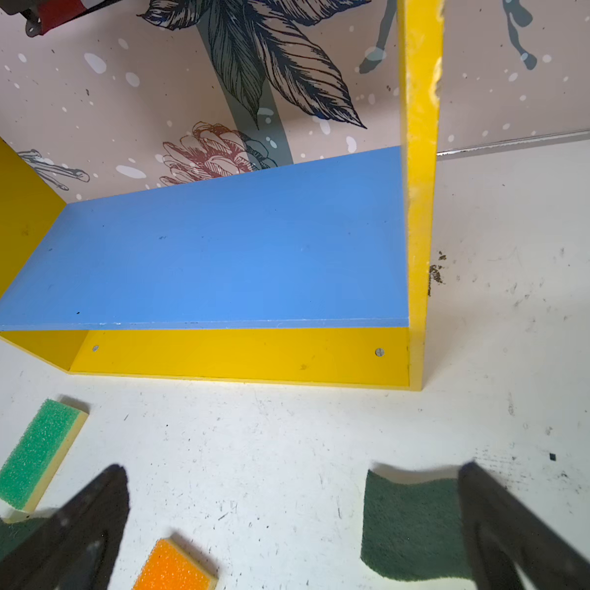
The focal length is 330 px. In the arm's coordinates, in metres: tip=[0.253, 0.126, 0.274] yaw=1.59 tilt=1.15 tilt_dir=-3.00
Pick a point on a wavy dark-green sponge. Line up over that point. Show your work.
Wavy dark-green sponge: at (410, 545)
Going straight down, the gripper lands at: (368, 536)
Error right in the image ~ 0.033 m
Error up in the image ~ -0.007 m
Image right, in the arm's axes = (cos(yaw), sin(yaw)) = (cos(1.59), sin(1.59)) = (-0.019, 1.000)
Image up, in the arm's axes = (-sin(yaw), cos(yaw)) = (-1.000, -0.019)
Move = error right * image right + error up * image up = 0.033 * (-0.019, 1.000) + (-0.007) * (-1.000, -0.019) = (0.006, 0.033) m
New position = tip + move = (0.253, 0.126) + (0.006, 0.033) = (0.259, 0.159) m
Distance to move = sqrt(0.006**2 + 0.033**2) = 0.034 m
Lined up to begin with (within 0.02 m)? 0.034 >= 0.02, so no
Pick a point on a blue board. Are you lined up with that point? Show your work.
Blue board: at (280, 247)
Going straight down, the gripper lands at: (368, 536)
Error right in the image ~ -0.042 m
Error up in the image ~ 0.212 m
Image right, in the arm's axes = (cos(yaw), sin(yaw)) = (cos(1.59), sin(1.59)) = (-0.019, 1.000)
Image up, in the arm's axes = (-sin(yaw), cos(yaw)) = (-1.000, -0.019)
Move = error right * image right + error up * image up = -0.042 * (-0.019, 1.000) + 0.212 * (-1.000, -0.019) = (-0.211, -0.046) m
New position = tip + move = (0.253, 0.126) + (-0.211, -0.046) = (0.042, 0.080) m
Distance to move = sqrt((-0.211)**2 + (-0.046)**2) = 0.216 m
Lined up (within 0.02 m)? 0.216 >= 0.02, so no
